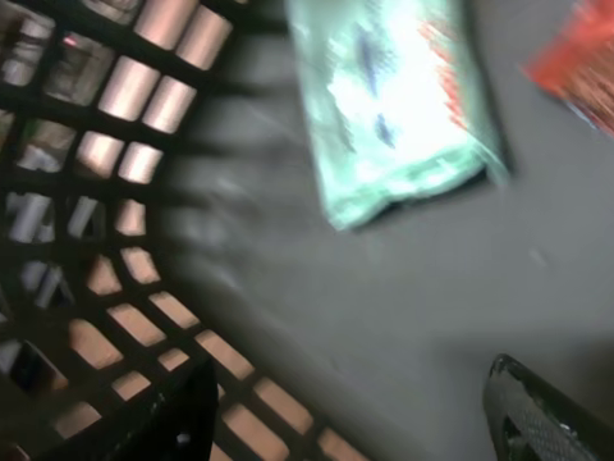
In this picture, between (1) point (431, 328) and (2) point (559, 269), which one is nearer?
(2) point (559, 269)

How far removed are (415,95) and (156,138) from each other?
127 millimetres

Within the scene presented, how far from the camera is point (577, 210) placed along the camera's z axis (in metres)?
0.160

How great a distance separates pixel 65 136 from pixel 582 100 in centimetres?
20.9

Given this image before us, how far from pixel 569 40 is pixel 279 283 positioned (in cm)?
16.7

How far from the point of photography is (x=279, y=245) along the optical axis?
21.2cm

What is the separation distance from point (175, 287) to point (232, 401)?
0.223ft

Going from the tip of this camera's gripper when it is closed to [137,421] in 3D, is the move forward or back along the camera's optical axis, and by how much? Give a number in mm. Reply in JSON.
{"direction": "back", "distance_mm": 24}

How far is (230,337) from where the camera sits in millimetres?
224

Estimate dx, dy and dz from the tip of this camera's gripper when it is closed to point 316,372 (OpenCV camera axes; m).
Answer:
(-0.003, 0.036, 0.112)

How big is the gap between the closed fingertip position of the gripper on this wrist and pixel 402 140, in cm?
10.5

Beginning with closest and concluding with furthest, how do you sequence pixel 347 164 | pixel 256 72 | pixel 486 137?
pixel 486 137 < pixel 347 164 < pixel 256 72

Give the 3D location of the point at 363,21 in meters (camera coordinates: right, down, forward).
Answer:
(0.024, -0.087, 0.171)

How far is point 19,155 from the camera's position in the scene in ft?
0.546

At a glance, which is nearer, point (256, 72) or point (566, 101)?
point (566, 101)

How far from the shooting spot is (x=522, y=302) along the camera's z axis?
0.170 m

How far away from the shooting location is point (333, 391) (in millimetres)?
204

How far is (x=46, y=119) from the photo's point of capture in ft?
0.552

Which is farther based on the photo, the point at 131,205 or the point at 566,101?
the point at 131,205

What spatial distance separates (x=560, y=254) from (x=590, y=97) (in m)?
0.064

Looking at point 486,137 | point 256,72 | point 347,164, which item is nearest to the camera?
point 486,137

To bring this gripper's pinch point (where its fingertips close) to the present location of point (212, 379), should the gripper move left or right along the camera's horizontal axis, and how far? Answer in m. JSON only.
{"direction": "left", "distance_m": 0.031}

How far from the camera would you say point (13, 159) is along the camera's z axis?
0.165m

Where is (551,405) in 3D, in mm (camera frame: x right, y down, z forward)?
(41, 29, 65)

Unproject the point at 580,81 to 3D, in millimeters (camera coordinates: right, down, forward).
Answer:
(109, -60, 155)

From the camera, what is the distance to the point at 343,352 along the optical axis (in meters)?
0.201

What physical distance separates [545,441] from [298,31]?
6.91 inches
